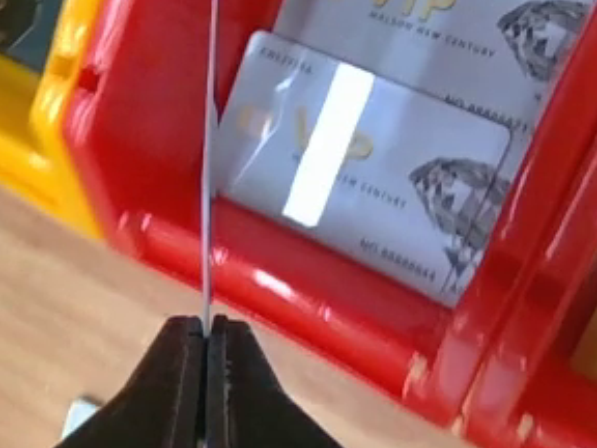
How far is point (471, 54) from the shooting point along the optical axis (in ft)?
0.857

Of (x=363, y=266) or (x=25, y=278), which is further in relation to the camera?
(x=25, y=278)

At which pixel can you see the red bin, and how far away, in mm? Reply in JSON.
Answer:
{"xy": [162, 187], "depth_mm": 274}

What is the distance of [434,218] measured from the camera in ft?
0.880

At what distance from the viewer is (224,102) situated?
0.287 m

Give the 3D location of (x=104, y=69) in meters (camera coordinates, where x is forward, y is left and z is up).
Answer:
(0.222, 0.050, 0.039)

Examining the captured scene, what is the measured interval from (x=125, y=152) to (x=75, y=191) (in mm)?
22

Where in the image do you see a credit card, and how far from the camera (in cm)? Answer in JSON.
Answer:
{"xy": [212, 135], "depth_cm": 28.7}

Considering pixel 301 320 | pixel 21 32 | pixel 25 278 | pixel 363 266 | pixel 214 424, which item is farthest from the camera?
pixel 25 278

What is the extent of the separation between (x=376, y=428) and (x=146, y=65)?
13.7 cm

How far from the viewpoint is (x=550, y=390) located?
24.2 centimetres

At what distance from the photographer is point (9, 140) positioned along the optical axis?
0.276 m

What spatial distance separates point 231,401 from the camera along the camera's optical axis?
10.2cm

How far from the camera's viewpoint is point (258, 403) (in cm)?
10.3

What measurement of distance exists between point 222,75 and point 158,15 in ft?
0.166

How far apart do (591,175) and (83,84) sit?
0.124 m

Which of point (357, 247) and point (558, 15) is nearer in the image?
point (558, 15)

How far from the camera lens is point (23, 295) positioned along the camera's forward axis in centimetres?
33.3

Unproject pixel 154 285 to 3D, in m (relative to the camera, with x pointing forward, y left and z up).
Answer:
(0.313, 0.052, -0.022)
